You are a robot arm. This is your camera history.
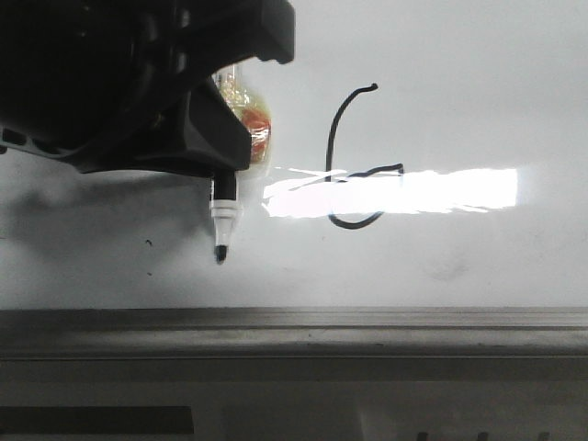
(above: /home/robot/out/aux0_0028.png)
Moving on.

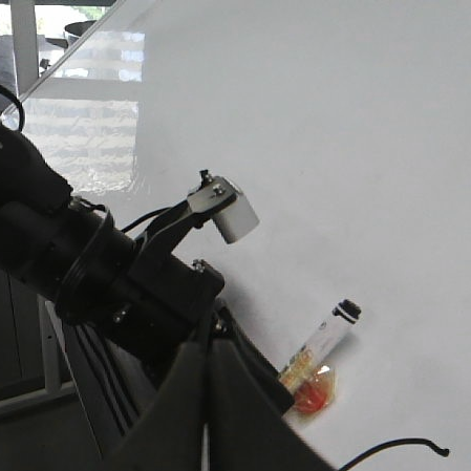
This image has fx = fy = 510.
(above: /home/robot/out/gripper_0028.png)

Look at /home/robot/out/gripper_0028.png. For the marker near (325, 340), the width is 1.6 cm.
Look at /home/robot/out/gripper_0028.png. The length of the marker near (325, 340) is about 7.1 cm.
